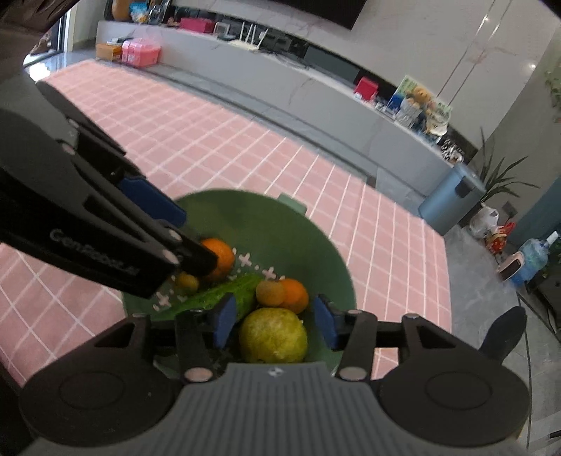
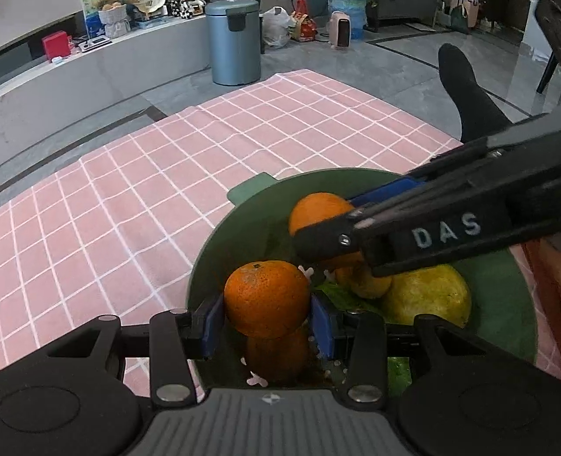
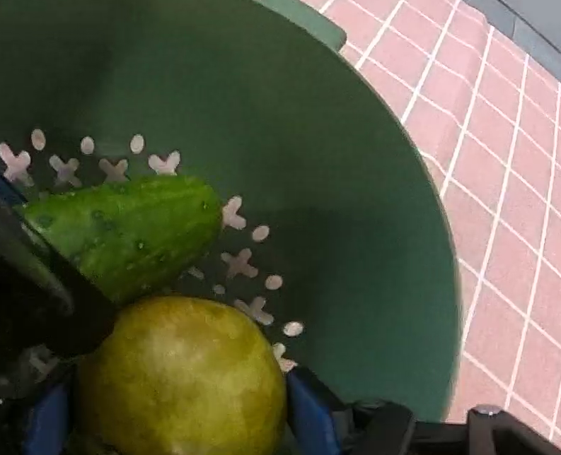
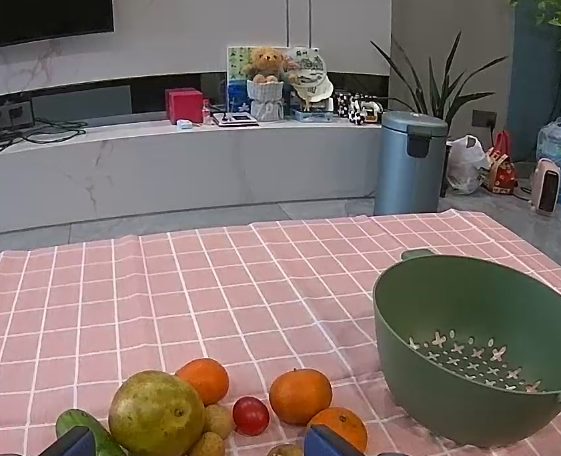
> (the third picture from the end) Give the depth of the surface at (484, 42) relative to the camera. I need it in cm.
Roughly 253.2 centimetres
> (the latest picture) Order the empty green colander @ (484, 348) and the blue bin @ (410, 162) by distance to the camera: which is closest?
The empty green colander
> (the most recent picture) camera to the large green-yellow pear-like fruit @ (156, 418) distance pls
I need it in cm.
Roughly 27.9 centimetres
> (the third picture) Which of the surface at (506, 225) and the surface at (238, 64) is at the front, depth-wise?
The surface at (238, 64)
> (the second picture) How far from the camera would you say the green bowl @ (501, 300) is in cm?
Roughly 16.5 centimetres
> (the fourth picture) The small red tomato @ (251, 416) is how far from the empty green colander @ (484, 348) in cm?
Roughly 24.7 centimetres
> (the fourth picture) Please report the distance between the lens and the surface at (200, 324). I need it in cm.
Roughly 46.7 centimetres
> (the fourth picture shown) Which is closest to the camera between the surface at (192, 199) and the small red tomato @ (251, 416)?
The small red tomato @ (251, 416)
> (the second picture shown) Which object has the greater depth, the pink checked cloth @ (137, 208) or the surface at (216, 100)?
The surface at (216, 100)
